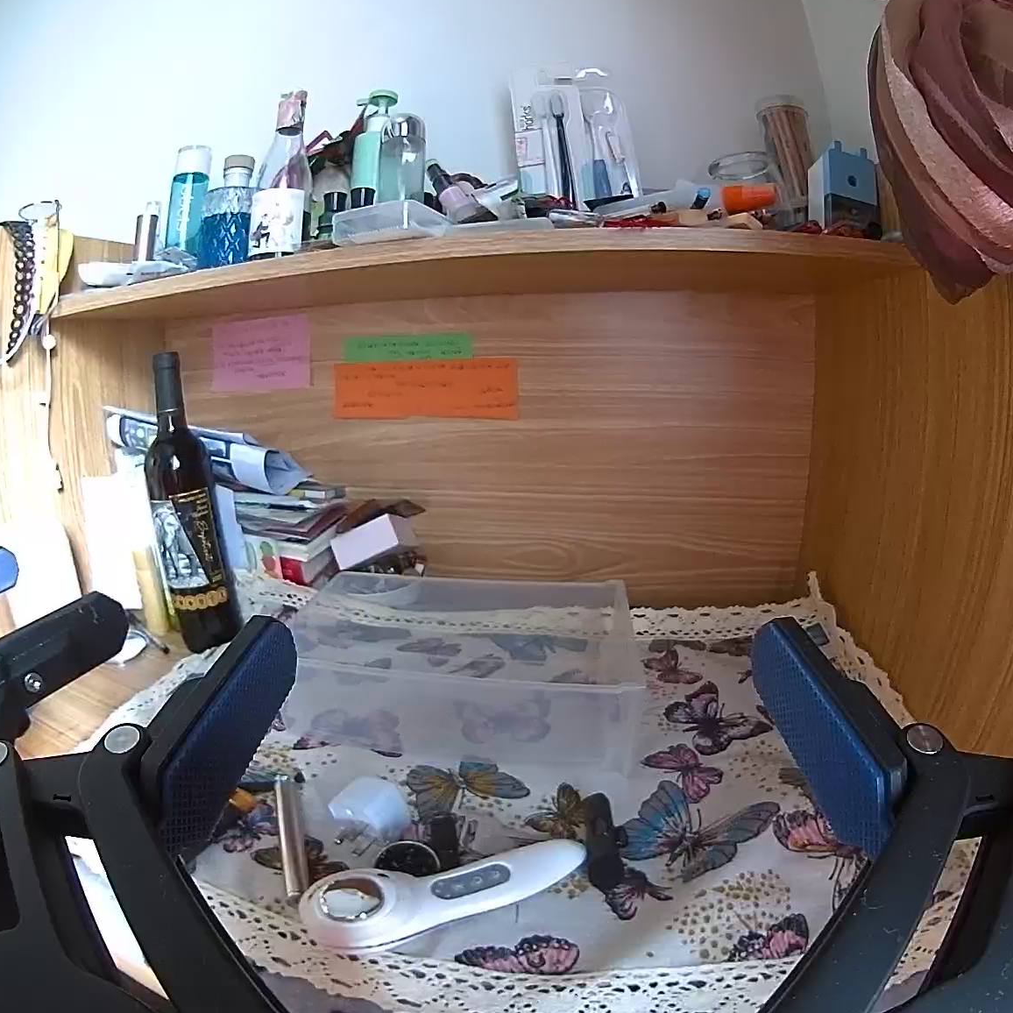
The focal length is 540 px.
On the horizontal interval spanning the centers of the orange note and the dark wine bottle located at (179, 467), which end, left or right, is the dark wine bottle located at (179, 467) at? left
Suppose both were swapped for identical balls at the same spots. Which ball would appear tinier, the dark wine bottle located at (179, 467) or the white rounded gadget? the dark wine bottle
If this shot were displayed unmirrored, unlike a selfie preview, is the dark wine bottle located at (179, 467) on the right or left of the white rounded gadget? left
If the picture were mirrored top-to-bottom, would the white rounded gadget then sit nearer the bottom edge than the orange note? no
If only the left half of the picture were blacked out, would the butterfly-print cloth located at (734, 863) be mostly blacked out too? no
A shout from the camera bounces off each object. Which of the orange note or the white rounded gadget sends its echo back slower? the orange note
